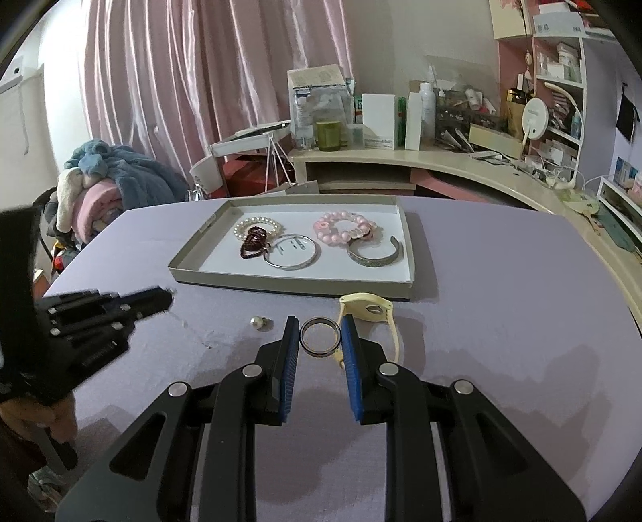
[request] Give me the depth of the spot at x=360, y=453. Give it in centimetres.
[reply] Approximately 13 centimetres.
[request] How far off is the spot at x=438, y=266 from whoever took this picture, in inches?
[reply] About 11 inches from the camera.
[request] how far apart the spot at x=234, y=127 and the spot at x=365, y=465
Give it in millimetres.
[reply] Close to 1237 millimetres.
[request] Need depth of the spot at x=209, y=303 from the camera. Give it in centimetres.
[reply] I'd estimate 26 centimetres.
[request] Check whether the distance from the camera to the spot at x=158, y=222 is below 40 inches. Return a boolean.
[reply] True
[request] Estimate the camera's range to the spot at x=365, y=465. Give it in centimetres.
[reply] 13 centimetres or so.
